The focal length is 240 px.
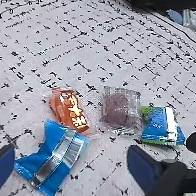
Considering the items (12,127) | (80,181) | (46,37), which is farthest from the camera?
(46,37)

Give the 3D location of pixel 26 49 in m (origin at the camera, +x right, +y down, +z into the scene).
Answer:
(-0.092, -0.064, 0.292)

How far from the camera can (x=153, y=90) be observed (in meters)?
0.295

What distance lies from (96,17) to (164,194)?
0.351 metres

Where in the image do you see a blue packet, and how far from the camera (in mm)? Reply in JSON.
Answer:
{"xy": [51, 159], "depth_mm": 178}

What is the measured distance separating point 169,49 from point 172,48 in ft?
0.040

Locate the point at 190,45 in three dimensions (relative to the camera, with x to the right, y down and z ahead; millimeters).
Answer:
(173, -95, 407)

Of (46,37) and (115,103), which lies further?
(46,37)

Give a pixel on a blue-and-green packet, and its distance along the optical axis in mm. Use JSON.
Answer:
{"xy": [159, 128], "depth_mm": 229}

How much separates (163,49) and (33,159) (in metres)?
0.279

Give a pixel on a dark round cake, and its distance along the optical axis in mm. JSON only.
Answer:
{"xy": [120, 111], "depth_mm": 232}

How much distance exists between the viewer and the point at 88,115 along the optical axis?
24.7 cm

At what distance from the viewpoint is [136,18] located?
42.2 cm

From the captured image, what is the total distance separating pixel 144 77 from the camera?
1.010ft

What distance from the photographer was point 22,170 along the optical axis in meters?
0.176

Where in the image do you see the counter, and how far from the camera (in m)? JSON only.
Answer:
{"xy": [74, 46], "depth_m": 0.318}

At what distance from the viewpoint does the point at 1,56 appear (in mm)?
272

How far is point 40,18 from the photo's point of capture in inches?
13.94

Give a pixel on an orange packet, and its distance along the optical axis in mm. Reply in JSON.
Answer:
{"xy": [71, 112], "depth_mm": 221}

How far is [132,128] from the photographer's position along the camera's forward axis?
234mm

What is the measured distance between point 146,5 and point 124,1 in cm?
5.2

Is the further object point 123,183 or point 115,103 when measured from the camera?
point 115,103
